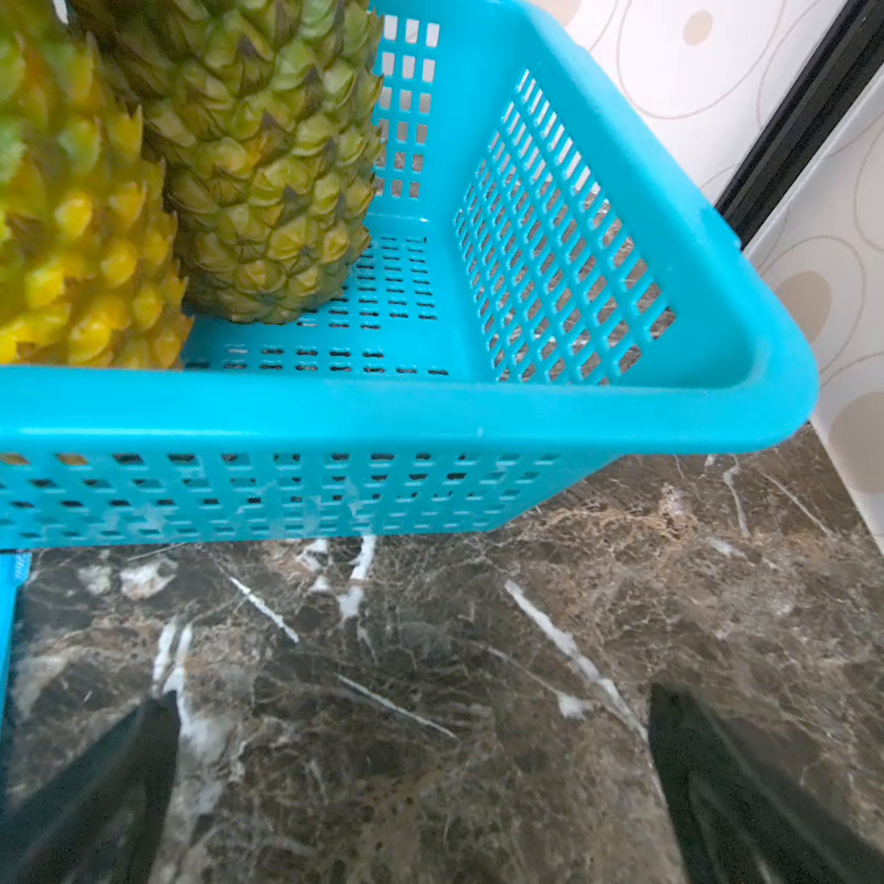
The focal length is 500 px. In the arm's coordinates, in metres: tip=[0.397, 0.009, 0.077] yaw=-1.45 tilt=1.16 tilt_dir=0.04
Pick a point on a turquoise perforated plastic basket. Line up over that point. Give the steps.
Turquoise perforated plastic basket: at (558, 326)
Where the gripper would land: (377, 773)
Offset right in the image ≈ 0.054 m
Offset up in the image ≈ 0.128 m
Image right, in the arm's axes = (cos(yaw), sin(yaw)) = (cos(-1.45), sin(-1.45)) = (0.121, -0.993)
Image up, in the arm's axes = (-sin(yaw), cos(yaw)) = (0.993, 0.121)
Move = offset right · image right + offset up · image up = 0.054 · (0.121, -0.993) + 0.128 · (0.993, 0.121) = (0.134, -0.038) m
Target = tip + move = (0.397, 0.009) + (0.134, -0.038) = (0.531, -0.029) m
Length of the move = √(0.134² + (-0.038)²) = 0.139 m
Lined up to begin with (within 0.02 m)? 0.139 ≥ 0.02, so no
